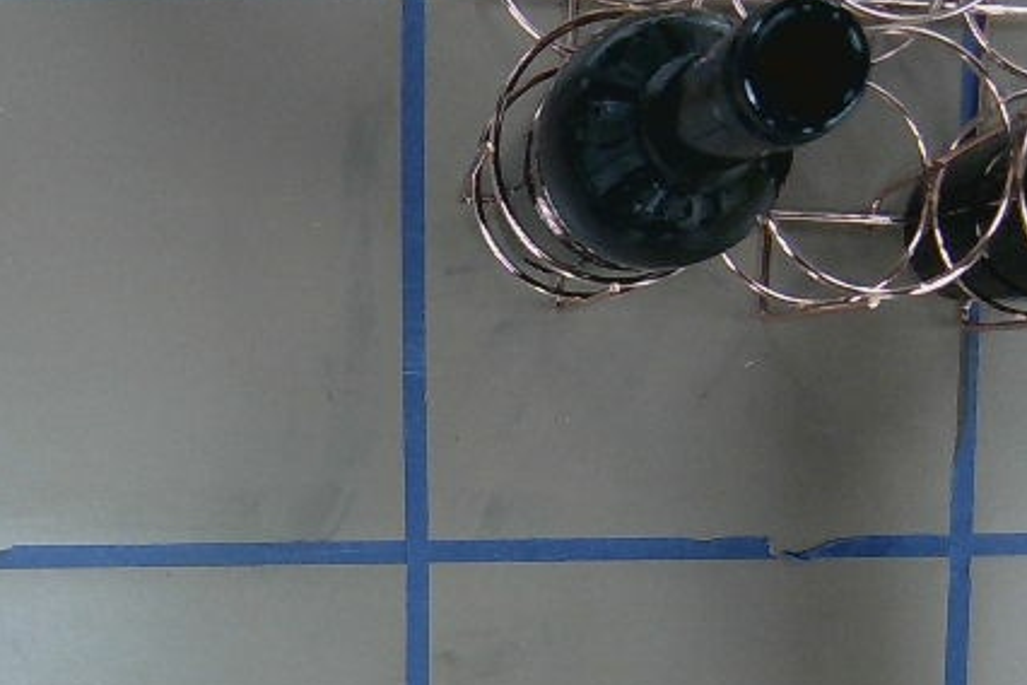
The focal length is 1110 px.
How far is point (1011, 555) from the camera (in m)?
0.485
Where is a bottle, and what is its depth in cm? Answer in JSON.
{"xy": [664, 131], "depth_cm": 27.6}
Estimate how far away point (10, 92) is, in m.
0.460
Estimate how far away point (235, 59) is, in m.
0.461
